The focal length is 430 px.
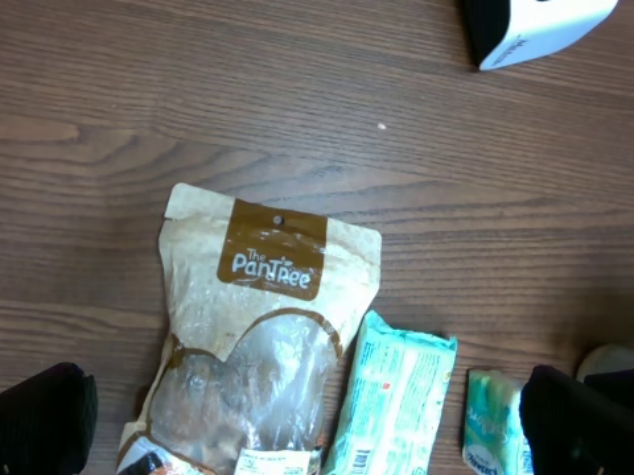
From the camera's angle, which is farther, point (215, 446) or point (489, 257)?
point (489, 257)

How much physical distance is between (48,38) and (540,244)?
404mm

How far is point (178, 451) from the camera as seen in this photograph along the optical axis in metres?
0.275

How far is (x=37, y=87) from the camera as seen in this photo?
0.280 metres

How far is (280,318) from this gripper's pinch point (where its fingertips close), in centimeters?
19.2

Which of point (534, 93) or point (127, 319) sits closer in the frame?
point (127, 319)

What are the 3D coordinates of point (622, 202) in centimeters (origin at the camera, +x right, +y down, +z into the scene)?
(26.4, -3.0, 38.1)

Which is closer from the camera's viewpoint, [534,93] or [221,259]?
[221,259]

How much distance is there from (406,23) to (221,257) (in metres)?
0.232

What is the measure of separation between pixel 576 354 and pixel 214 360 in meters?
0.303

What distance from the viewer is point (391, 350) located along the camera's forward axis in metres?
0.305

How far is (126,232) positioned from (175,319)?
7.4cm

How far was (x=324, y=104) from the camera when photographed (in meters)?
0.323

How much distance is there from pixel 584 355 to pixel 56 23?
19.07 inches

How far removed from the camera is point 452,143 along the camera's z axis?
0.346 metres

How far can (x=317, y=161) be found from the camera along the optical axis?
1.055 feet

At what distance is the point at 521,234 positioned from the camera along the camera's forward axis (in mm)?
360

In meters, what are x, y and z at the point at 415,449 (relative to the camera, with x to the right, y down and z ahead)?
(0.071, 0.155, 0.315)

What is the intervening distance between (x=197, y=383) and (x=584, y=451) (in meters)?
0.235

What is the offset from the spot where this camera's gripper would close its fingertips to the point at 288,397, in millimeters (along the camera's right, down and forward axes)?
(-13, 74, 191)

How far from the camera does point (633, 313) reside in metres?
0.384

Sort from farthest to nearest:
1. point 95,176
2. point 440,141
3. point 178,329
point 440,141, point 95,176, point 178,329

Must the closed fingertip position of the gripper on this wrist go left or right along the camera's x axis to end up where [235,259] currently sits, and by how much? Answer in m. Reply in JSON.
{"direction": "left", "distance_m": 0.048}

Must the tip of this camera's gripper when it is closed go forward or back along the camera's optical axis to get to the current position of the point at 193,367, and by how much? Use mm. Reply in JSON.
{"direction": "forward", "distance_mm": 173}

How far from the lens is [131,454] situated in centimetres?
27.2

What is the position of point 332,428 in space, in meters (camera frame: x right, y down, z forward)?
(0.011, 0.142, 0.319)

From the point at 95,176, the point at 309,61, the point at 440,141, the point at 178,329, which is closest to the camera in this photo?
the point at 178,329
